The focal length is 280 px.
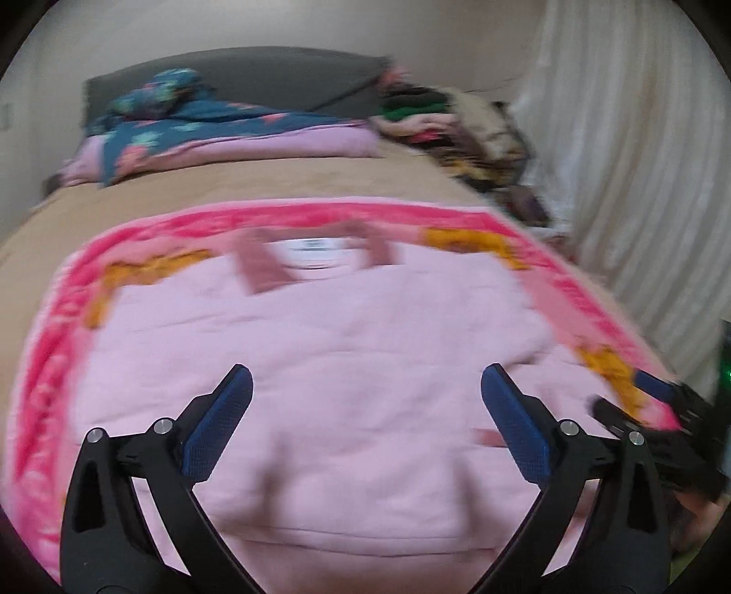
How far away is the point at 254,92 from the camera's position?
4.245ft

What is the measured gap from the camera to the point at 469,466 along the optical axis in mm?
167

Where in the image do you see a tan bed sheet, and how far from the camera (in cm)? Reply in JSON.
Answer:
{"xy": [273, 178], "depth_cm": 74.6}

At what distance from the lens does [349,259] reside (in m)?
0.376

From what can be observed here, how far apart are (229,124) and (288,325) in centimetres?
106.1

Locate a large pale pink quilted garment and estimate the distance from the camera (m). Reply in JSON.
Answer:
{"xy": [319, 366], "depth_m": 0.227}

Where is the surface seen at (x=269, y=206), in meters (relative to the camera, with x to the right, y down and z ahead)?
(-0.192, -0.173, 0.526)

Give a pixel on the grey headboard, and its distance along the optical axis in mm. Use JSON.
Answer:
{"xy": [273, 73], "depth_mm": 1280}

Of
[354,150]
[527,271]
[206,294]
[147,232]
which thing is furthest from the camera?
[354,150]

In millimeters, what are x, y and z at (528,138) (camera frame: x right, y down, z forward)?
(1109, -1037, 1441)

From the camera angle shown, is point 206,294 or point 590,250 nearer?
point 206,294

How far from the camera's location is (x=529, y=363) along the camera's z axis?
0.257 metres

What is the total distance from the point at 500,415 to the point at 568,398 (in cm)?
21.9

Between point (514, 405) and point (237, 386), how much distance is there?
101 millimetres

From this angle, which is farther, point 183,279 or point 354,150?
point 354,150

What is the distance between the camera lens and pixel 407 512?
0.137 metres

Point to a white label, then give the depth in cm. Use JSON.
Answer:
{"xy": [310, 251], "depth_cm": 37.1}

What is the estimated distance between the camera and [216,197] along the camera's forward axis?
608 millimetres

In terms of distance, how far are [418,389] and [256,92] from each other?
5.993 feet

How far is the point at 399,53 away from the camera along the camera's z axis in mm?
1524

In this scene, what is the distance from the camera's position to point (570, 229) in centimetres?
126.7
